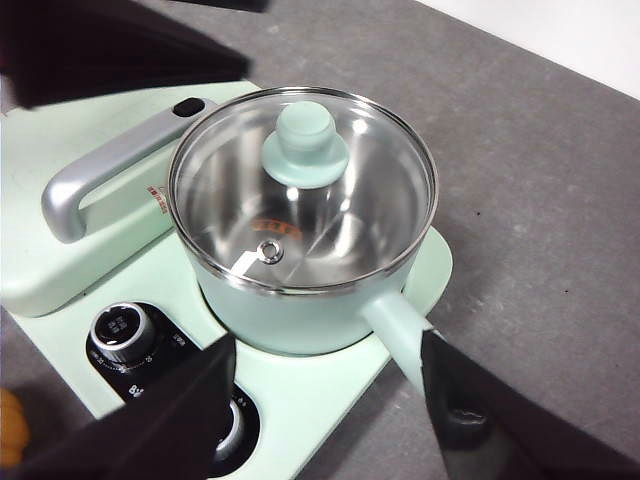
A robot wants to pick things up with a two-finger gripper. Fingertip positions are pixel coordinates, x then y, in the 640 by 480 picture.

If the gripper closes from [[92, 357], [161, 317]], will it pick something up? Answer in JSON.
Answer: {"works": true}

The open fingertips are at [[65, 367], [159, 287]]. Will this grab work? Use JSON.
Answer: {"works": false, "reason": "blocked"}

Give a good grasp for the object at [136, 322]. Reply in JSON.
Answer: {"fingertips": [[91, 357], [160, 314]]}

